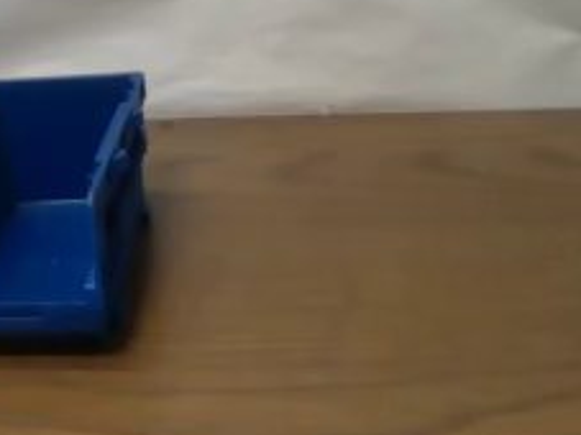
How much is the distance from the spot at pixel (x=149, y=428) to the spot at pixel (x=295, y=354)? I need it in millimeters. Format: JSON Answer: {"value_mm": 77}
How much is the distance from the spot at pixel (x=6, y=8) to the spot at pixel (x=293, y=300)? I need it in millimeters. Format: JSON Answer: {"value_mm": 289}
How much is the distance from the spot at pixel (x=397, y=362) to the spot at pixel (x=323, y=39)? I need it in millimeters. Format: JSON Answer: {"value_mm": 256}
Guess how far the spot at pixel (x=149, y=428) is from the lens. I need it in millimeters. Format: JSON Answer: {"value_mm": 343}
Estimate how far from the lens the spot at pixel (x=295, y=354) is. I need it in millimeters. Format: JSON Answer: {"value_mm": 384}
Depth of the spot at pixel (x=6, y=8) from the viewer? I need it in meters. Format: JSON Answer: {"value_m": 0.542}
